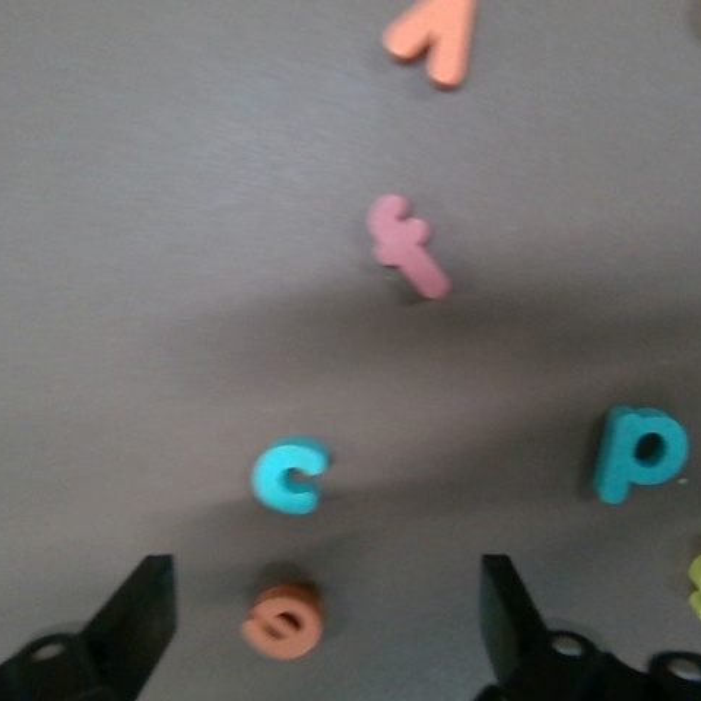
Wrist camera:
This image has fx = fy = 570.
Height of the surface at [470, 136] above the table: 0.0 centimeters.
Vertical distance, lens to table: 17.7 centimeters.
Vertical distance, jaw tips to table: 3.0 centimeters.
